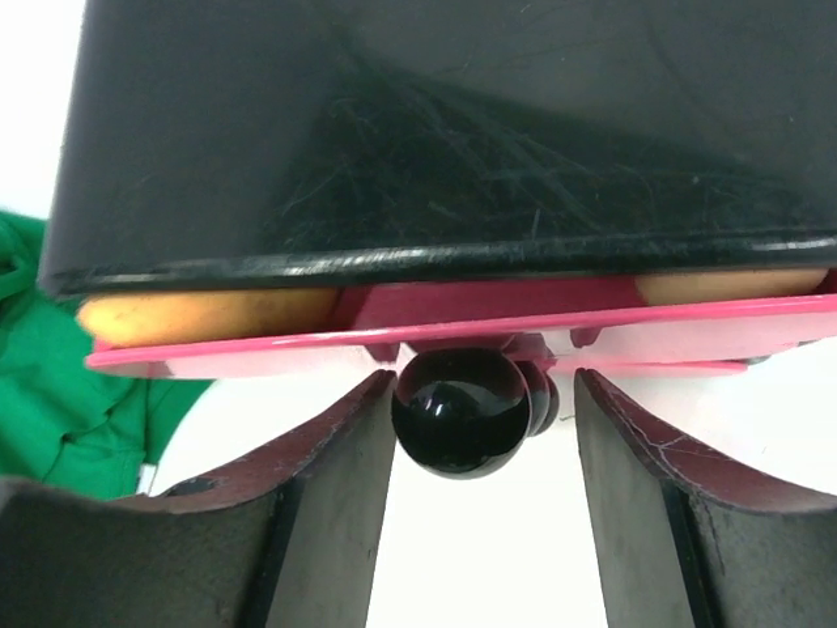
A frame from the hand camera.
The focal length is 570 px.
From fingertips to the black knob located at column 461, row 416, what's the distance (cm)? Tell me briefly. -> 3.4 cm in a straight line.
